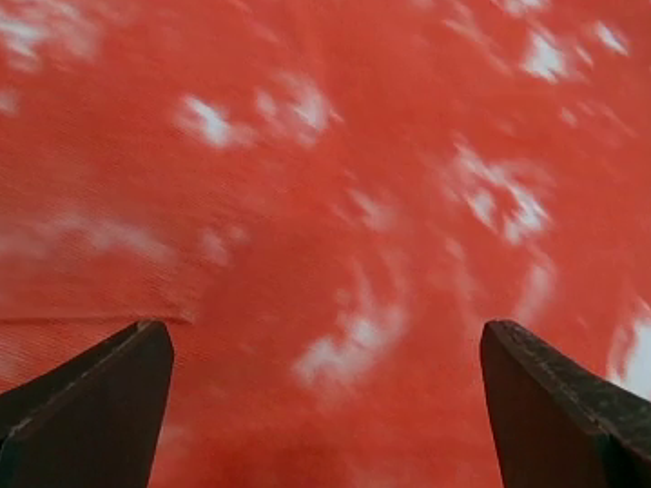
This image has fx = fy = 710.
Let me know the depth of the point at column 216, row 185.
Approx. 195 millimetres.
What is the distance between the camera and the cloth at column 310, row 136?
Approx. 210 millimetres.
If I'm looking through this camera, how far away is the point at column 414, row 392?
Approx. 223 millimetres.
